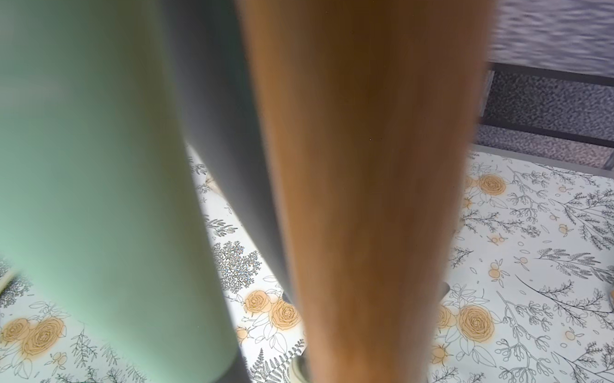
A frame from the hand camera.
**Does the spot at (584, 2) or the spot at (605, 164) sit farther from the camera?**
The spot at (605, 164).

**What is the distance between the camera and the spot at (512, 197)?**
About 0.404 m.

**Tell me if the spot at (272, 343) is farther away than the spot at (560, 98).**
No.

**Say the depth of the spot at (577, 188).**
About 0.393 m.

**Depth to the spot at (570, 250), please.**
About 0.338 m.

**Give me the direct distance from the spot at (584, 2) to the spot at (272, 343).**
About 0.520 m.

